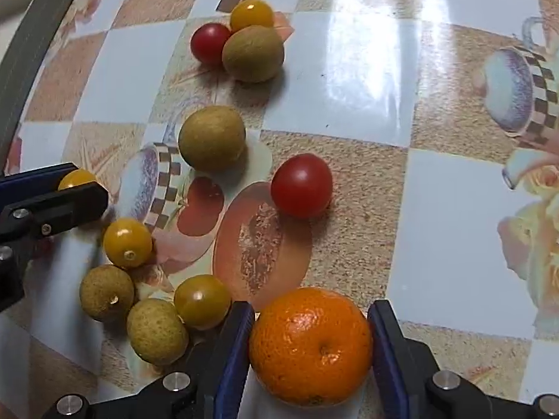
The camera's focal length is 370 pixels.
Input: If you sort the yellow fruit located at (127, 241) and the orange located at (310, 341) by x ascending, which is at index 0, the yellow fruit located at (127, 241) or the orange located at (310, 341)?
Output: the yellow fruit
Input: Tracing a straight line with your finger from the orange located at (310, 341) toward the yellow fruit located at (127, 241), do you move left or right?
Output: left
